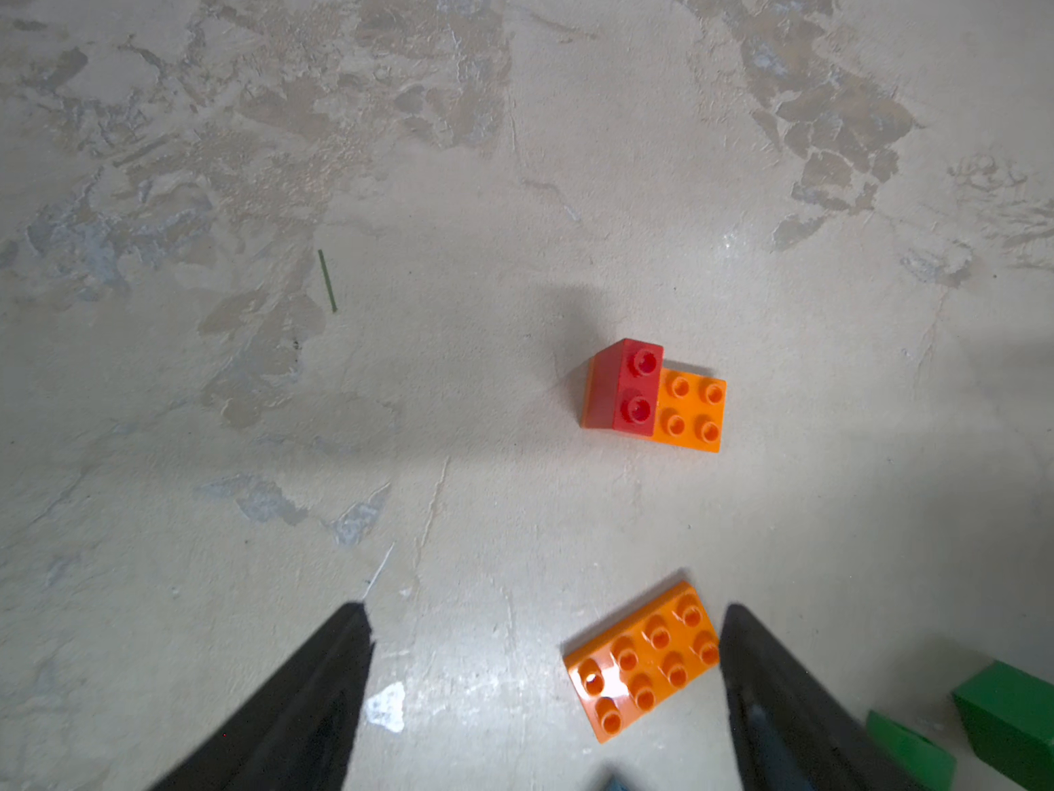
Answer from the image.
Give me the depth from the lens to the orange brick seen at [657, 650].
roughly 190 millimeters
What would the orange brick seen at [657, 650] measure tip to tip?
roughly 62 millimeters
